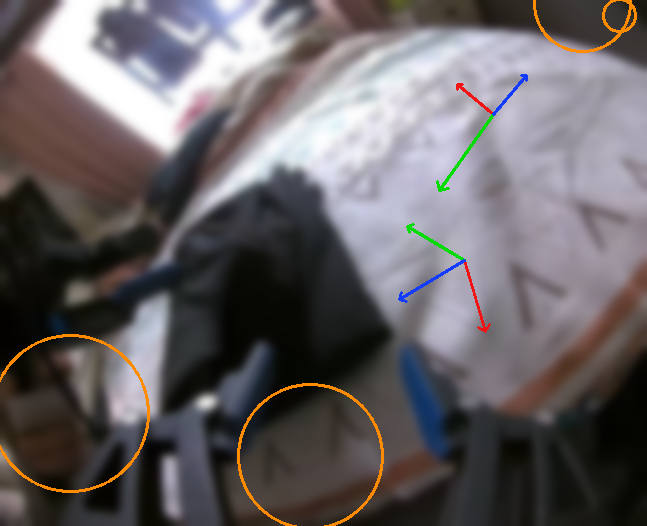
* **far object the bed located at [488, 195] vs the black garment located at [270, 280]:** black garment
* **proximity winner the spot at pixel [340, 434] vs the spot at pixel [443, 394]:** spot at pixel [443, 394]
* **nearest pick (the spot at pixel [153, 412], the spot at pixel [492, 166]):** spot at pixel [492, 166]
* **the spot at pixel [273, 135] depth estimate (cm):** 67.3
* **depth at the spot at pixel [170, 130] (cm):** 168.6
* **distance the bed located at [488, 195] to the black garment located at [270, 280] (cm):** 18.9
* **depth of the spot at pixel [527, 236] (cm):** 14.8
